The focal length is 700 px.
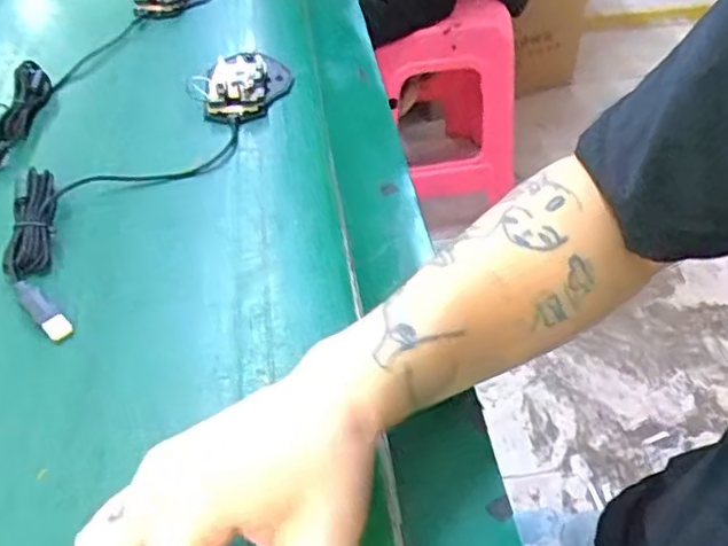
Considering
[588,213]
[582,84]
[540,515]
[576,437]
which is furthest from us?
[582,84]

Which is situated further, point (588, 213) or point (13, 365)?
point (13, 365)

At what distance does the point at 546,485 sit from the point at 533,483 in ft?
0.07

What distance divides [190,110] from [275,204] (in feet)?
0.48

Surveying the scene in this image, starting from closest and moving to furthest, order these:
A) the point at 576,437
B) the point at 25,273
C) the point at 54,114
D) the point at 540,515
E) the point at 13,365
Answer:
the point at 13,365 → the point at 25,273 → the point at 540,515 → the point at 54,114 → the point at 576,437

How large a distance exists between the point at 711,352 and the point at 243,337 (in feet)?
3.96

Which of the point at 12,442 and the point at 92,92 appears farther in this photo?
the point at 92,92

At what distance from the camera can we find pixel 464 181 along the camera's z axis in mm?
1565

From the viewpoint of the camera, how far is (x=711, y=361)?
4.415 feet

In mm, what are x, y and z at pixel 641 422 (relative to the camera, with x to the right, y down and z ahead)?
(485, 262, 1226)

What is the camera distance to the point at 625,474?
1152mm

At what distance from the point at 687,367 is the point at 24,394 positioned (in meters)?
1.25

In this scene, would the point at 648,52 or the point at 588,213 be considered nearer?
the point at 588,213

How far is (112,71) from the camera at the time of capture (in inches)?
24.86

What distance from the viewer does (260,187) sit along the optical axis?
51.1cm

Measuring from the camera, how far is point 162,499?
0.818 feet

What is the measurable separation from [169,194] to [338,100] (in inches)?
7.00

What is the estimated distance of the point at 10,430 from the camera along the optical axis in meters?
0.36

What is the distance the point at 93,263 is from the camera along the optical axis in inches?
17.91

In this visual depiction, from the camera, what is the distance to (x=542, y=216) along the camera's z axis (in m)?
0.35

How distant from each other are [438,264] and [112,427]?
0.614 feet

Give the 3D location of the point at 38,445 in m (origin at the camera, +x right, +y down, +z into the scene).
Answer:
(-0.166, 0.088, 0.357)

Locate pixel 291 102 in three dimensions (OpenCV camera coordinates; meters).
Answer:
(-0.061, -0.145, 0.596)
